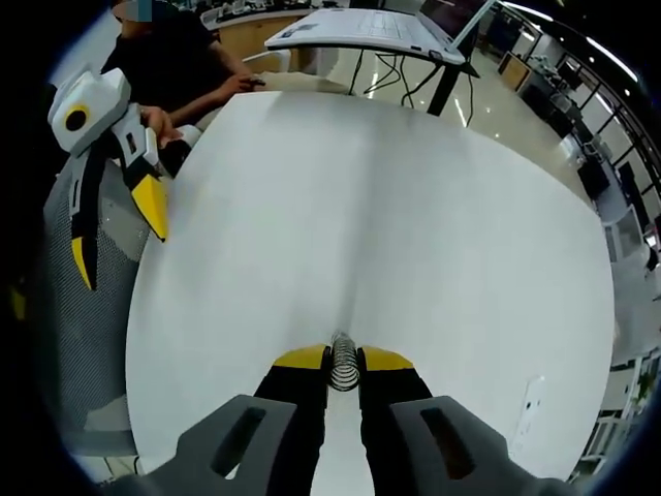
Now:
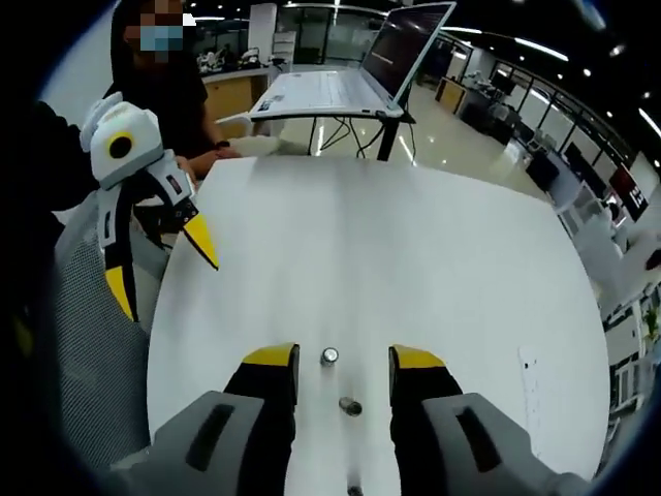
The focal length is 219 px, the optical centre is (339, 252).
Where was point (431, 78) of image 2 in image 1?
[496, 49]
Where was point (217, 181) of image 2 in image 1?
[231, 116]
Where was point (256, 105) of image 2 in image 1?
[279, 34]
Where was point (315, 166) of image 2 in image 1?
[349, 108]
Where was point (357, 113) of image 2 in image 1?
[405, 49]
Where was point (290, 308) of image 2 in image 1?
[279, 282]
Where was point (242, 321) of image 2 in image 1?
[222, 289]
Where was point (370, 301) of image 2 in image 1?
[380, 291]
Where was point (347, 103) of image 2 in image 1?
[392, 38]
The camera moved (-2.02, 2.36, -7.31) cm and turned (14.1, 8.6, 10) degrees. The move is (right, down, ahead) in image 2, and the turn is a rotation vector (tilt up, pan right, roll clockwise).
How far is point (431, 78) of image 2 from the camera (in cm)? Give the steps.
In image 1: (496, 49)
Lens distortion: too large to triangulate
Depth by eye: about 415.9 cm
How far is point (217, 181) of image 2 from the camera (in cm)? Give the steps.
In image 1: (231, 116)
Lens distortion: too large to triangulate
Depth by eye: about 37.9 cm
